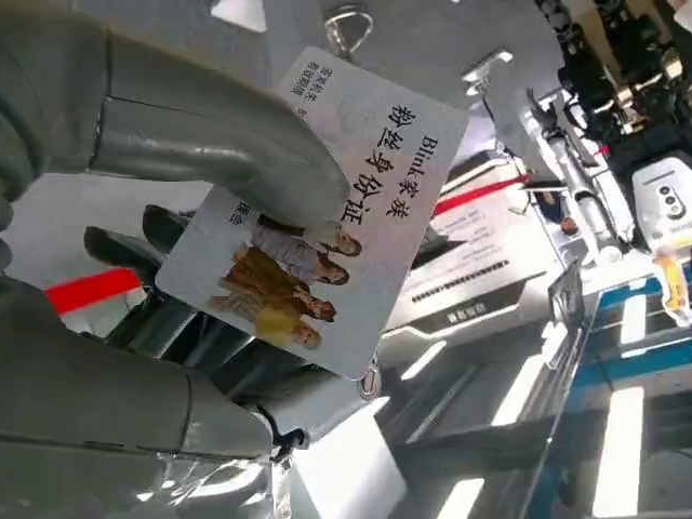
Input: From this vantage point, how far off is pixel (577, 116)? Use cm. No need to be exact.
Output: Approximately 194 centimetres.
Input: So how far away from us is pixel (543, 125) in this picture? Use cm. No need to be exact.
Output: 200 centimetres.
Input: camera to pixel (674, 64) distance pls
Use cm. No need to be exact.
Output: It's 167 centimetres away.
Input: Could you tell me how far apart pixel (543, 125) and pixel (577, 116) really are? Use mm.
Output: Around 134 millimetres.
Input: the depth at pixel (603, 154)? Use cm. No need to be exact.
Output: Roughly 187 centimetres from the viewpoint.
